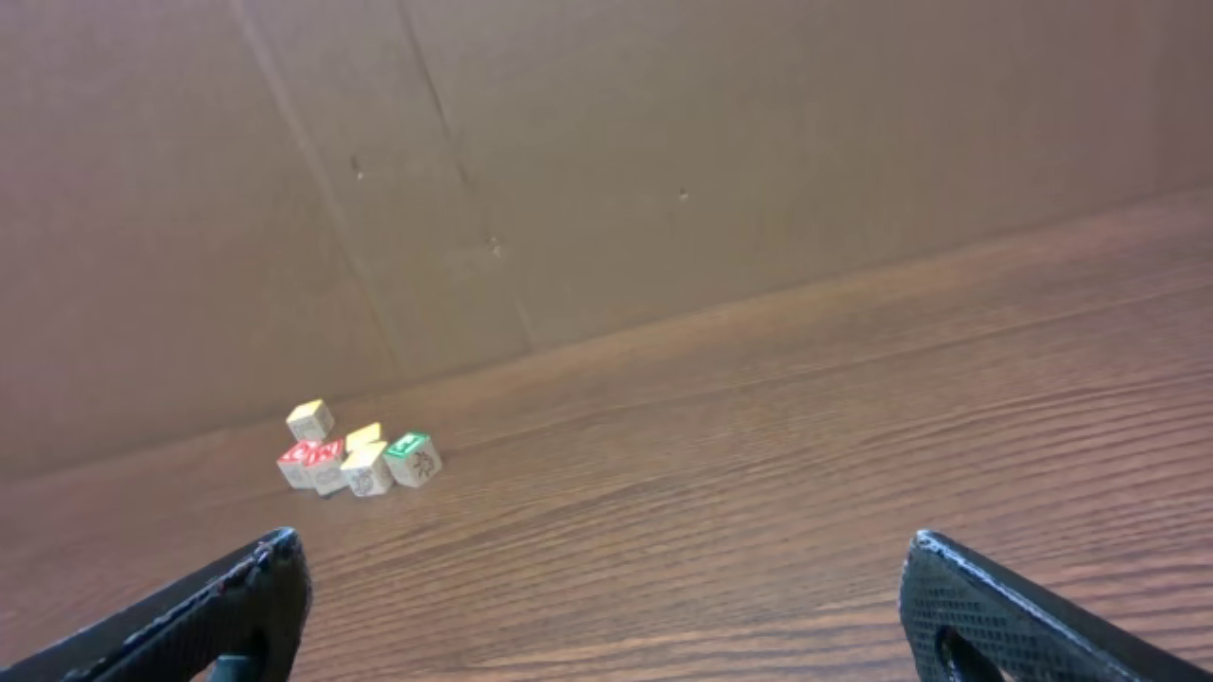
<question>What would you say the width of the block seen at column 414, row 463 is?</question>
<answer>3.8 centimeters</answer>
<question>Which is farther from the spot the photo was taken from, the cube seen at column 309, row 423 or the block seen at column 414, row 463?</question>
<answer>The cube</answer>
